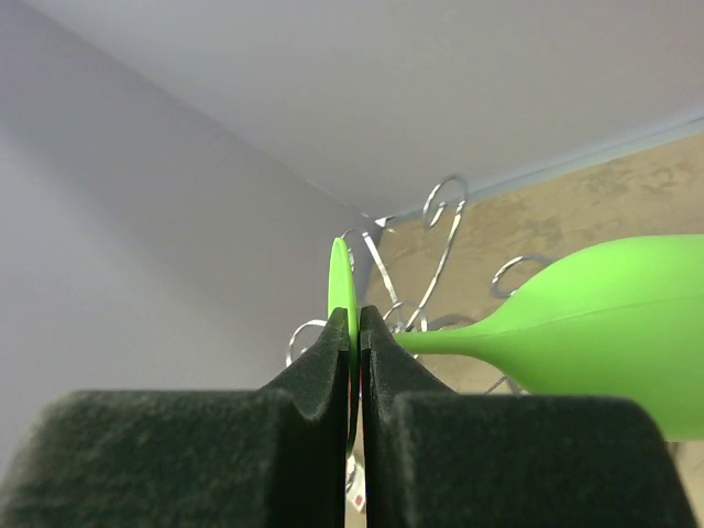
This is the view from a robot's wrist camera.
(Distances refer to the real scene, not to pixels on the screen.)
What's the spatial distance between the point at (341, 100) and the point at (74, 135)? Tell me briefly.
Close to 44.0cm.
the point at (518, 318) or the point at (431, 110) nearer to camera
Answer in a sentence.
That's the point at (518, 318).
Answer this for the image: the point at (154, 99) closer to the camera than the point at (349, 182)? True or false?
True.
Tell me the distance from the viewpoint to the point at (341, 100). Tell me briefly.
About 70.3cm from the camera.
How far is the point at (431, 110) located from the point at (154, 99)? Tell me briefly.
Close to 50.1cm.
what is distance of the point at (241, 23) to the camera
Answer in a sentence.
It's roughly 61.0cm from the lens.
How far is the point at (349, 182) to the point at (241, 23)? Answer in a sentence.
The distance is about 38.5cm.
